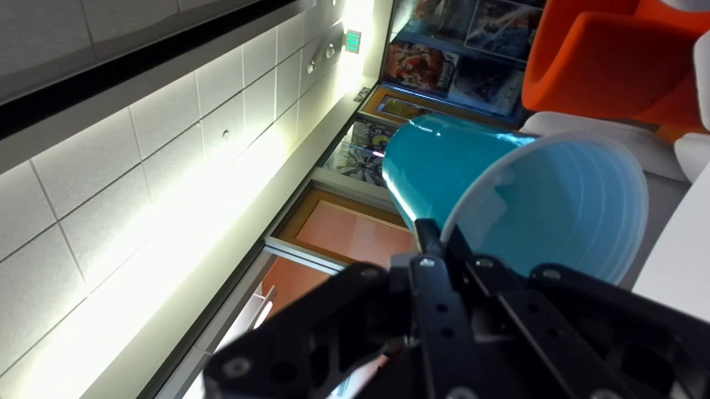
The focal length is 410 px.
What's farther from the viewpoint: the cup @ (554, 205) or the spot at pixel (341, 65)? I think the spot at pixel (341, 65).
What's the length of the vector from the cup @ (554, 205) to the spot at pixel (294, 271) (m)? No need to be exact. About 3.3 m.
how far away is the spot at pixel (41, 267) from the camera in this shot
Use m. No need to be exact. About 1.9 m from the camera.
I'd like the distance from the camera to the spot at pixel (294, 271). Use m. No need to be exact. 3.4 m from the camera.
